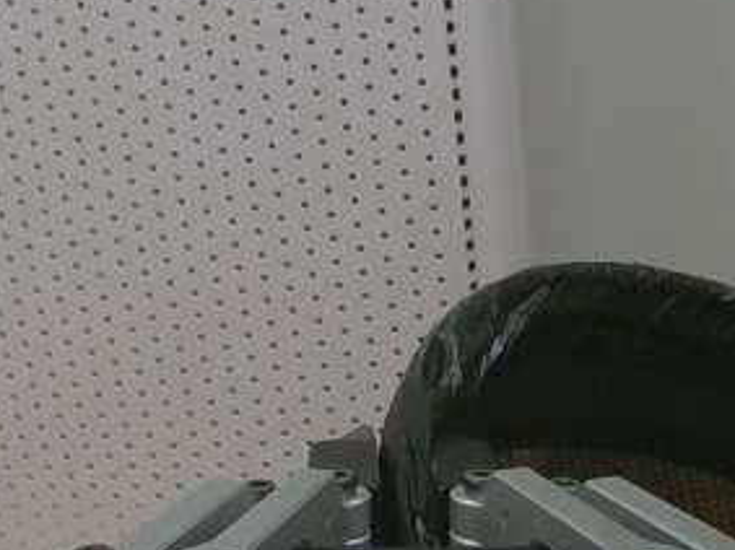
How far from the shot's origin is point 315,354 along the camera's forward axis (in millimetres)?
680

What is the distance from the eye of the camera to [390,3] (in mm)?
610

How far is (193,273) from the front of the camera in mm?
682

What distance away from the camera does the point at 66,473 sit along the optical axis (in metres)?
0.745

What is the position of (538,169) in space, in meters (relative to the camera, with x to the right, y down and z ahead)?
(0.183, -0.114, 1.096)

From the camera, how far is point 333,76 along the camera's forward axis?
2.059 ft

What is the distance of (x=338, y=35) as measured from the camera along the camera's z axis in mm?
620

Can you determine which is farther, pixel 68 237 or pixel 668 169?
pixel 668 169

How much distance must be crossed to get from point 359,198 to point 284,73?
0.091 meters

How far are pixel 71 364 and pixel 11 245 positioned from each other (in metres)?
0.093

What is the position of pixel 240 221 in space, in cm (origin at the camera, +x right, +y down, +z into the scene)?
(-8.3, -3.6, 66.6)

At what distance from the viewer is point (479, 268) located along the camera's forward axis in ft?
2.140

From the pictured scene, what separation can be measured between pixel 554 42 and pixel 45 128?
58.5 cm

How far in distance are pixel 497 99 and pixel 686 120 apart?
49.9cm

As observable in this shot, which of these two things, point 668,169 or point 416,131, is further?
point 668,169

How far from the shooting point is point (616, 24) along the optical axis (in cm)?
104.8
